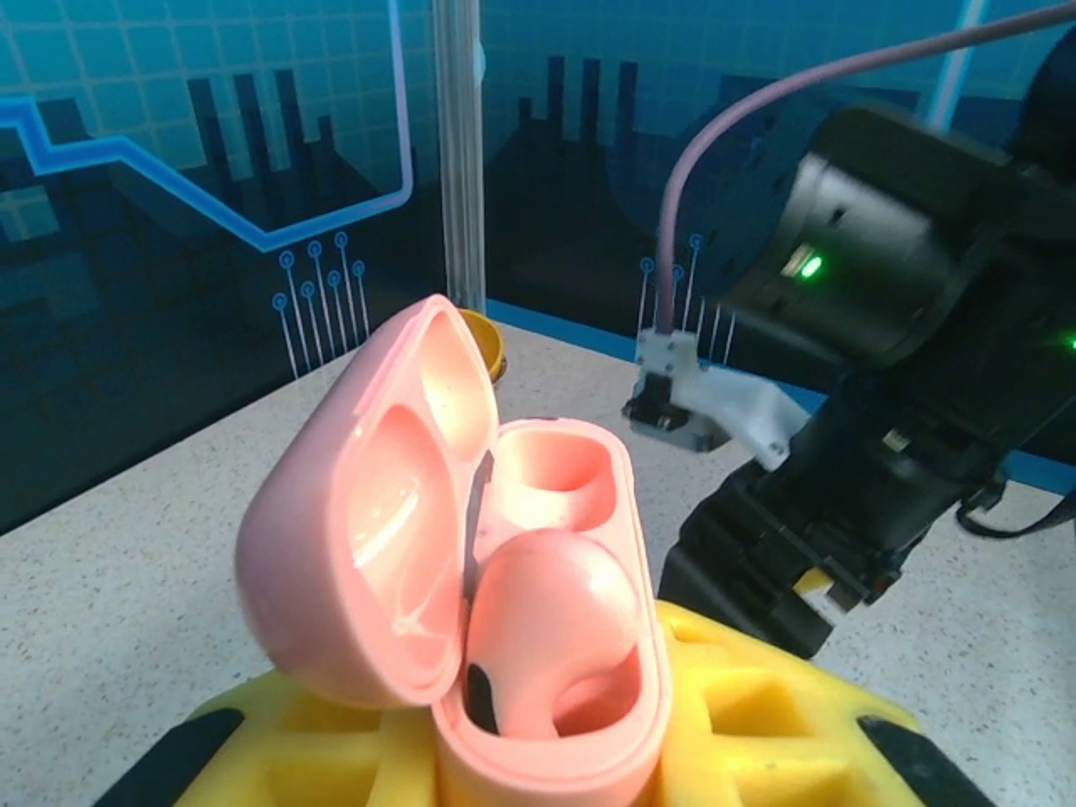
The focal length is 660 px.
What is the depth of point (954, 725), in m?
0.38
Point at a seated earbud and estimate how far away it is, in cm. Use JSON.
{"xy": [559, 612], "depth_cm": 5.0}
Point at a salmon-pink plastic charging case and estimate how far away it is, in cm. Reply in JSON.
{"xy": [400, 421], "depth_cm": 6.7}
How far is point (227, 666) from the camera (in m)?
0.41
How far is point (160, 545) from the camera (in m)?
0.49
